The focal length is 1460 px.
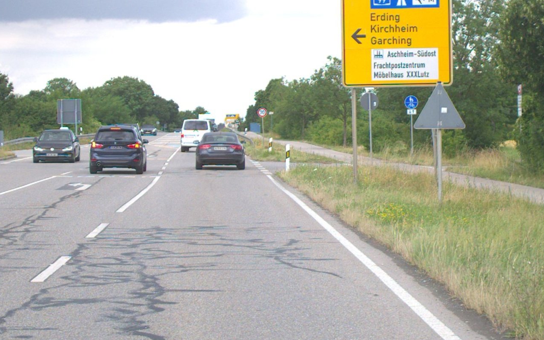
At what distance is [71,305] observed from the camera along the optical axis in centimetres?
1248

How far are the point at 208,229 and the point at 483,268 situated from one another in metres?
8.73

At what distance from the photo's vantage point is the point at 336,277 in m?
14.8

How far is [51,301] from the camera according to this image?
12.7 meters

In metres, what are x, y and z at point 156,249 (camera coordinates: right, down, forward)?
(-1.44, 0.98, 18.07)

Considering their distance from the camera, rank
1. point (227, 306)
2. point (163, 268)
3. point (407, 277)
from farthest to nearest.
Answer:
point (163, 268)
point (407, 277)
point (227, 306)

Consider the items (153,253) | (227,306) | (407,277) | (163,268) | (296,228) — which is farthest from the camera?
(296,228)

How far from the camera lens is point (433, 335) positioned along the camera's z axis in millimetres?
10704

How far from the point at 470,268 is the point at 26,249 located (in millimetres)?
6503

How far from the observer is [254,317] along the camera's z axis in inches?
459

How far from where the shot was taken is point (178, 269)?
15.6 m

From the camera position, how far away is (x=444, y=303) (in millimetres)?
12648

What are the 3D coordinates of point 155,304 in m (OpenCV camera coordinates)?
(-1.00, 1.14, 12.45)

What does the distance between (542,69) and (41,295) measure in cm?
3345

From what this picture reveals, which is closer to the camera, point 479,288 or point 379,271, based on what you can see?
point 479,288

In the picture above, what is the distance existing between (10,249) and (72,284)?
4.04 m

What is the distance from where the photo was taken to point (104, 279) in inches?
569

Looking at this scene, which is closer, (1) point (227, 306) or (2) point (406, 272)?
(1) point (227, 306)

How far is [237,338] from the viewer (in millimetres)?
10493

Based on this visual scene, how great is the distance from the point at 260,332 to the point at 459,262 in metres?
3.86

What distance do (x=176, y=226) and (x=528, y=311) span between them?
39.5ft

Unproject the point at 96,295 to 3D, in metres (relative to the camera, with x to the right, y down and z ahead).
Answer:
(-1.58, 1.13, 13.20)

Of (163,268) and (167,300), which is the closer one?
(167,300)
